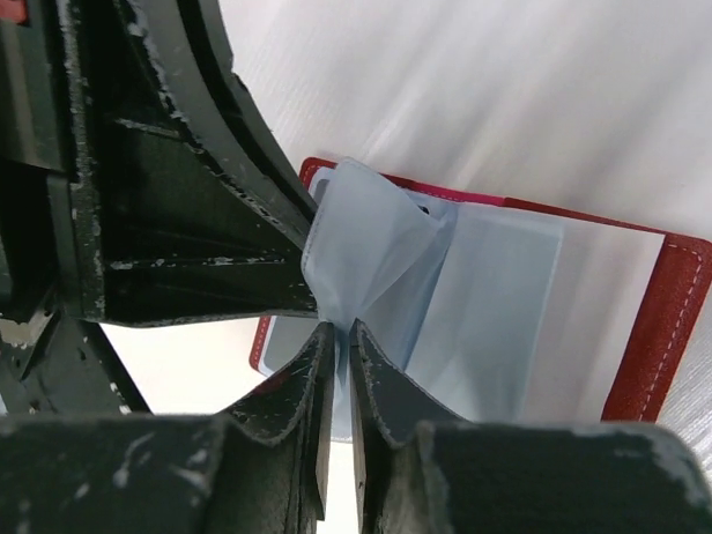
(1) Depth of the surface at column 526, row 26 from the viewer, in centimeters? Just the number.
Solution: 16.3
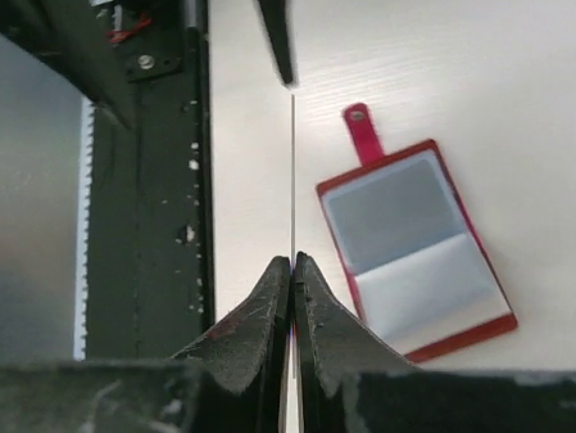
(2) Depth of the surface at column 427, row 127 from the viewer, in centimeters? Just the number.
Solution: 40.2
